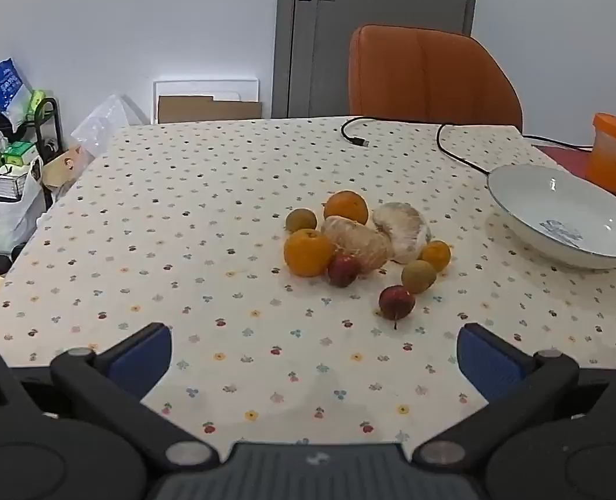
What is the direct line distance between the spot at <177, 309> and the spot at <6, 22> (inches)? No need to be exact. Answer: 78 in.
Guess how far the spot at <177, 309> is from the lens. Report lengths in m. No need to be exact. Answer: 0.31 m.
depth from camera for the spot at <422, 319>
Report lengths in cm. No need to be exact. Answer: 31 cm.
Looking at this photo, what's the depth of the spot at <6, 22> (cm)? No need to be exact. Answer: 139 cm.
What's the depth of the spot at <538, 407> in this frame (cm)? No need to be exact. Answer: 7 cm.
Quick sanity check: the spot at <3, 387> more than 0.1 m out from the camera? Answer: Nope.
